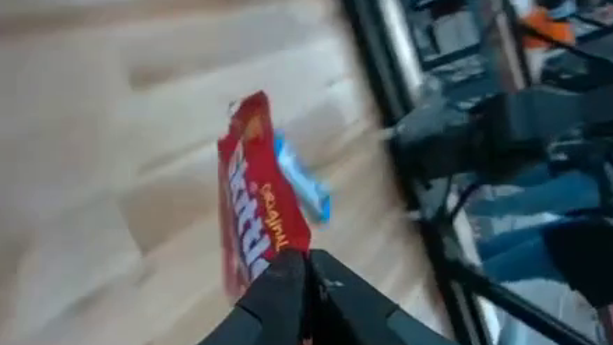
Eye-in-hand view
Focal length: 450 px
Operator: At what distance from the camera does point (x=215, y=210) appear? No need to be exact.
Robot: 31 cm
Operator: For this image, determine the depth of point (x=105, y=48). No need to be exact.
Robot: 26 cm
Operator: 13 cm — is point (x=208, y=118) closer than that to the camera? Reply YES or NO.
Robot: NO
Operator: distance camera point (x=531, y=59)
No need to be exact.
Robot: 160 cm
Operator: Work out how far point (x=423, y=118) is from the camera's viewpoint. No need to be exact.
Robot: 59 cm
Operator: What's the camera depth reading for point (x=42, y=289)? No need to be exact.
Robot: 21 cm
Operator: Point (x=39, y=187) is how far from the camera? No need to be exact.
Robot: 22 cm
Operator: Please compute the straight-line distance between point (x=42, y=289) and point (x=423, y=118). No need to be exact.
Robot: 49 cm
